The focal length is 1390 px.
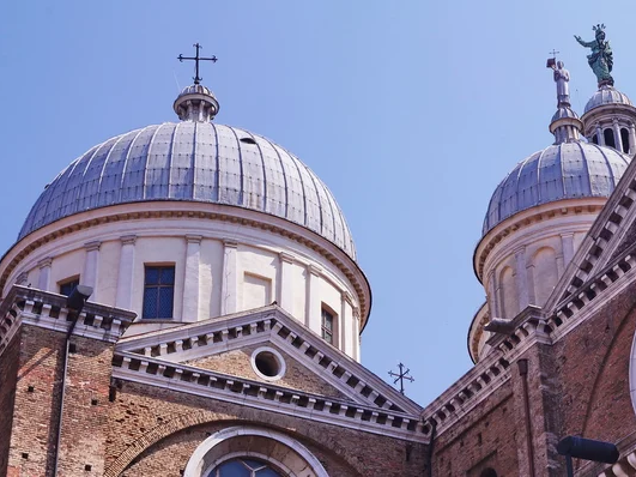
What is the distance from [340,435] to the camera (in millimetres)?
27841

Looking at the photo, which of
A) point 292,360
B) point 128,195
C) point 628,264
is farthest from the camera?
point 128,195

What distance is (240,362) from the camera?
2836cm

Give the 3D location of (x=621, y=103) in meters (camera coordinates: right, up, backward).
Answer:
(8.86, 3.94, -40.72)

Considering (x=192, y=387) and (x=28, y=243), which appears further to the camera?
(x=28, y=243)

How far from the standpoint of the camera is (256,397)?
89.7 feet

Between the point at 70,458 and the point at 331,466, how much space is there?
5.61 m

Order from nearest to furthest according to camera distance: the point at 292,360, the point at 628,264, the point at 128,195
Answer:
the point at 628,264 → the point at 292,360 → the point at 128,195

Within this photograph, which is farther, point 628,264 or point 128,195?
point 128,195

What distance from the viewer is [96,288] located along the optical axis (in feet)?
109

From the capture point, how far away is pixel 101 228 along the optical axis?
3441 centimetres

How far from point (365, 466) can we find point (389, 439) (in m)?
0.92

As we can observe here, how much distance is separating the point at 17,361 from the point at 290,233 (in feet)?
37.4

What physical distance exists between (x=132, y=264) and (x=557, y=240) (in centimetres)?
1066

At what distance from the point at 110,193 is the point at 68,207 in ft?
3.96

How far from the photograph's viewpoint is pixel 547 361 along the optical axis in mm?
25267

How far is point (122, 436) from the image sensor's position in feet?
84.1

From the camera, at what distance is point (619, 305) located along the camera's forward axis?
2403 cm

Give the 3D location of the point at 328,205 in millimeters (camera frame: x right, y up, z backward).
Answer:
(286, 875, -37061)

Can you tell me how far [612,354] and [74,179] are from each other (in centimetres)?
1710

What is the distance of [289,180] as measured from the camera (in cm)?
3641

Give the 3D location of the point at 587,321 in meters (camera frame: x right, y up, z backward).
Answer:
(4.79, -1.48, -24.76)
